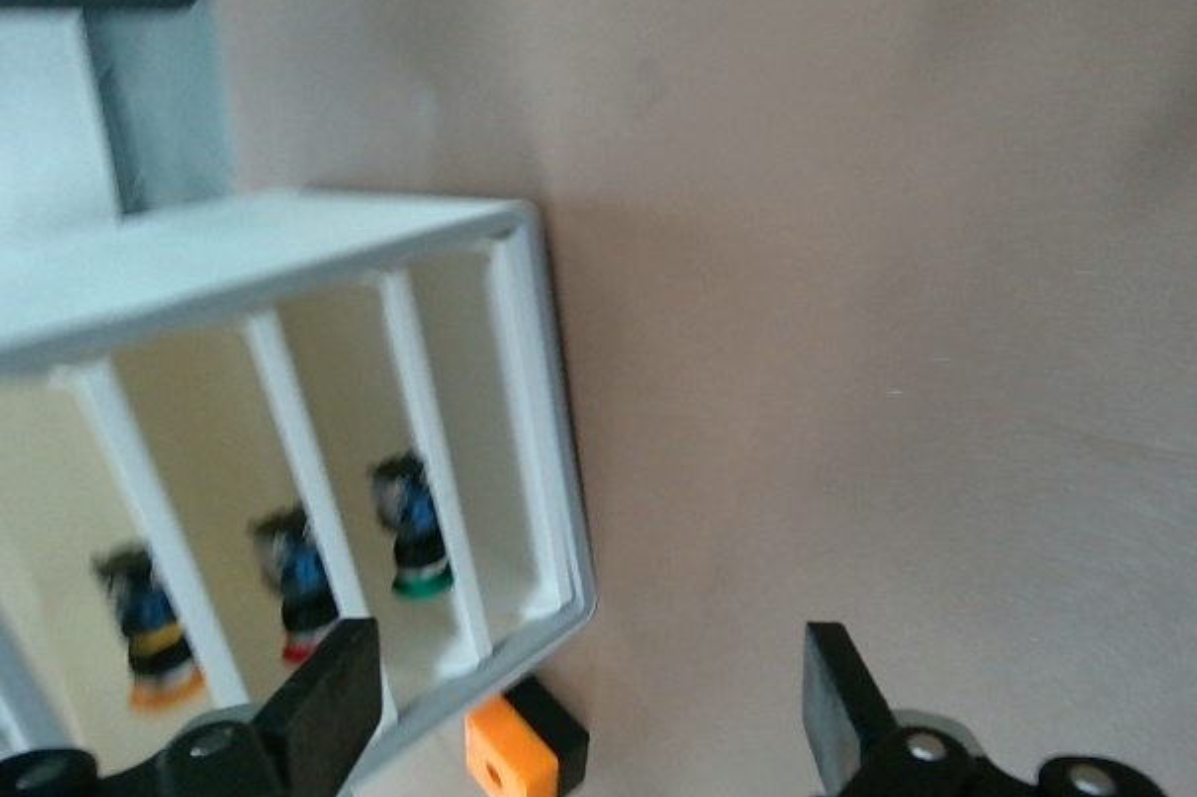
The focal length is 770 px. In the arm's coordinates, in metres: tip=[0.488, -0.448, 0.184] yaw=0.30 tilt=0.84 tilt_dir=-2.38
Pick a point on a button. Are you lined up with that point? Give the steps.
Button: at (149, 631)
Spot straight below the gripper: (964, 390)
Offset right in the picture ~ -0.261 m
Offset up in the picture ~ -0.124 m
Picture right, in the arm's axes = (cos(yaw), sin(yaw)) = (cos(0.30), sin(0.30)) = (0.955, 0.296)
Picture up, in the arm's axes = (-sin(yaw), cos(yaw)) = (-0.296, 0.955)
Move = offset right * picture right + offset up * picture up = -0.261 * (0.955, 0.296) + (-0.124) * (-0.296, 0.955) = (-0.213, -0.196) m
New position = tip + move = (0.488, -0.448) + (-0.213, -0.196) = (0.275, -0.644) m
Distance to move = sqrt((-0.213)**2 + (-0.196)**2) = 0.289 m
Lined up (within 0.02 m)? 0.289 >= 0.02, so no
